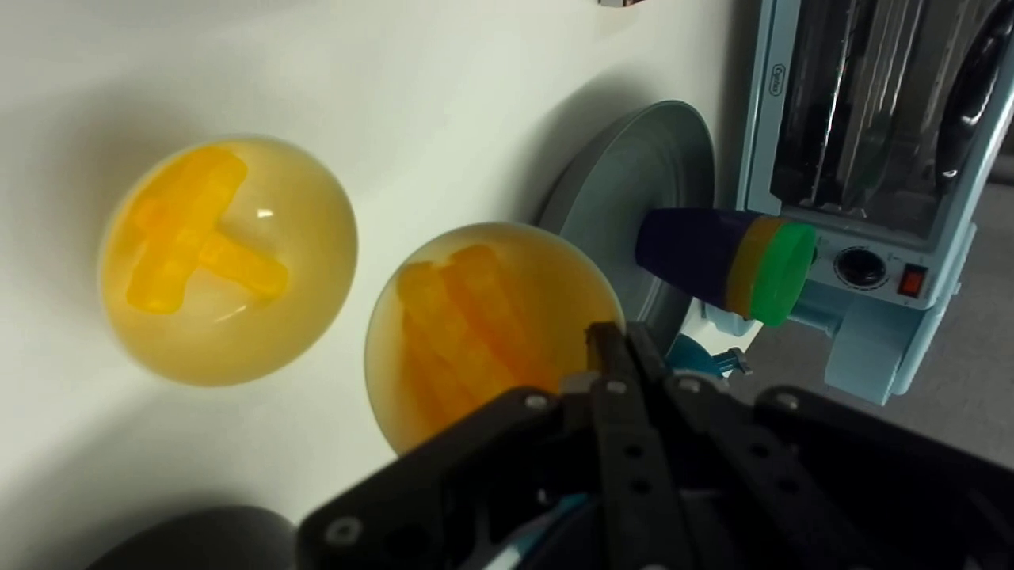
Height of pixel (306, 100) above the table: 0.0 cm
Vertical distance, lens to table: 20.9 cm
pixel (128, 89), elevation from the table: 0.0 cm
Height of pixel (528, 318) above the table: 12.5 cm
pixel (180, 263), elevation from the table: 3.9 cm
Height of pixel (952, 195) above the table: 19.4 cm
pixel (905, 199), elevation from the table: 16.1 cm
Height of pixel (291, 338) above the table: 3.7 cm
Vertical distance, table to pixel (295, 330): 3.6 cm
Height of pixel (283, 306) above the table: 3.5 cm
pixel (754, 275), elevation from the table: 10.8 cm
